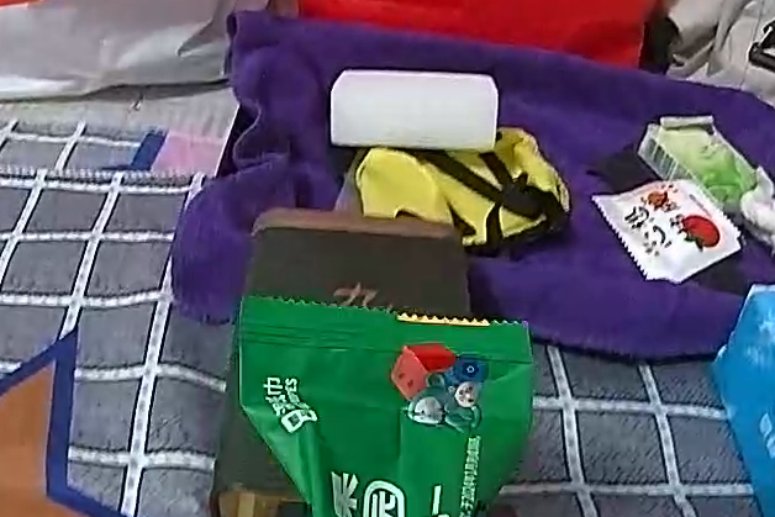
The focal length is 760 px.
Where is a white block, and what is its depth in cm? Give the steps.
Pixel: (415, 107)
Endpoints: (328, 107), (497, 113)
Span in the image = sqrt((497 - 328)**2 + (113 - 107)**2) = 169 px
Physical span ~ 8.1 cm
Distance = focal length * physical span / span in the image = 760 * 8.1 / 169 = 36.4 cm
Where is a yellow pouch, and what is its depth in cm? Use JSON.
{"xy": [468, 194], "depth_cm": 36.0}
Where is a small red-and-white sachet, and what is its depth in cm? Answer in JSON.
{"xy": [665, 231], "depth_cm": 37.5}
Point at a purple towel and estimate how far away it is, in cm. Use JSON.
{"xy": [653, 293], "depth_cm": 30.8}
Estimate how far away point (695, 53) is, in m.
0.481
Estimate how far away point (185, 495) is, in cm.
25.6
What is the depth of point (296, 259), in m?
0.260
